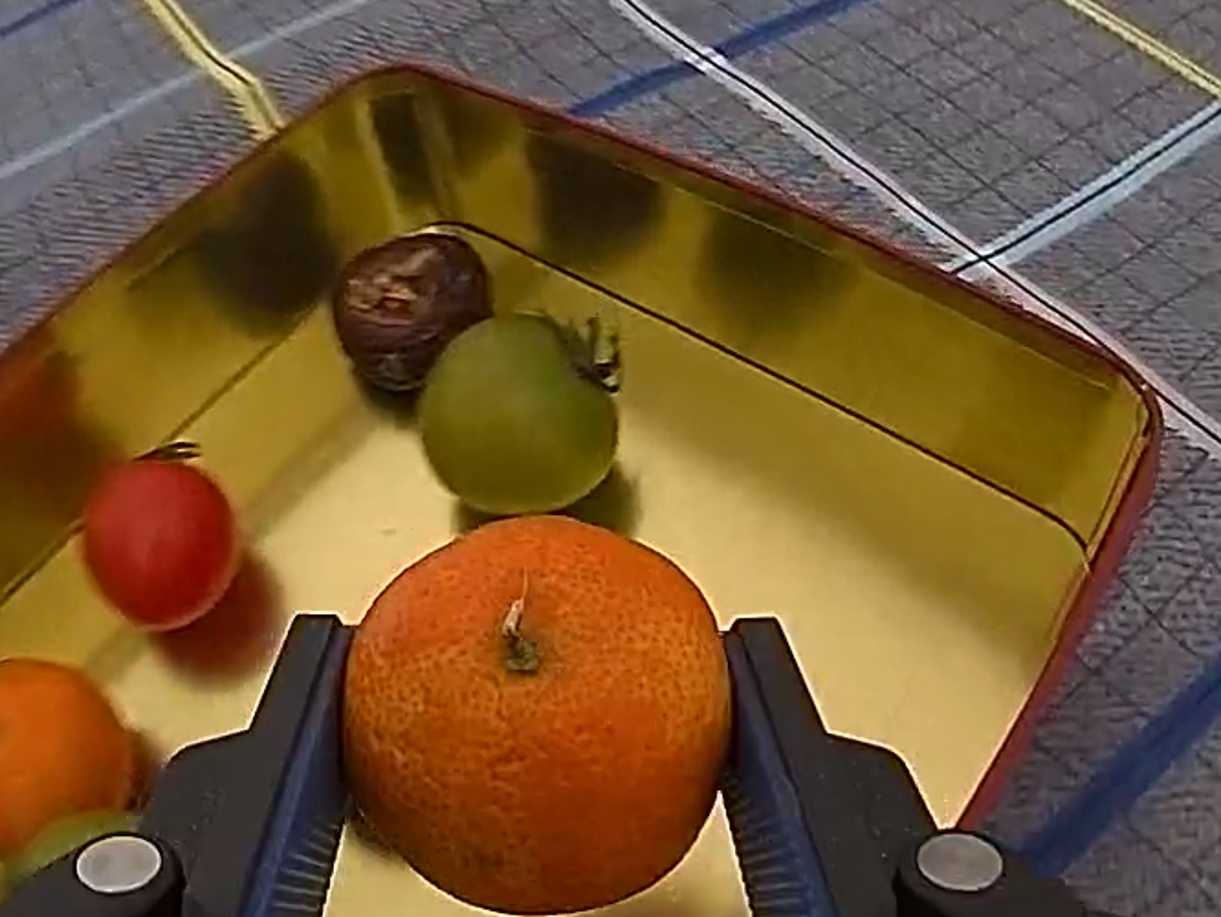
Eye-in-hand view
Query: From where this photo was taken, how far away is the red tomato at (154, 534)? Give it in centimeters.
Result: 19.3 cm
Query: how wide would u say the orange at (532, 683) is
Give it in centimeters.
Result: 3.7 cm
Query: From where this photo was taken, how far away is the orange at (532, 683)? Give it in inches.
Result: 3.9 in
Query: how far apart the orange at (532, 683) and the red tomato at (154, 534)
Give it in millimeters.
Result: 116 mm
